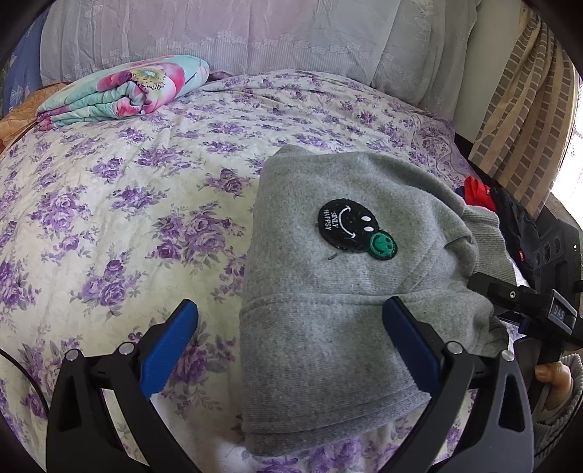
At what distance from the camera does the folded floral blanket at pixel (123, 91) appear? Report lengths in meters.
0.283m

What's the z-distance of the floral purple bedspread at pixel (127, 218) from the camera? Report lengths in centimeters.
16.2cm

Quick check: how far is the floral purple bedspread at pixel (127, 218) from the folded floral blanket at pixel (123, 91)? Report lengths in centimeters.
36.0cm

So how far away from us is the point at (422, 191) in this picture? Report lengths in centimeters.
14.6cm

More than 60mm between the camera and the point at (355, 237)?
yes

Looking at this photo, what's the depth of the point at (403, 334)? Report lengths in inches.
3.3in

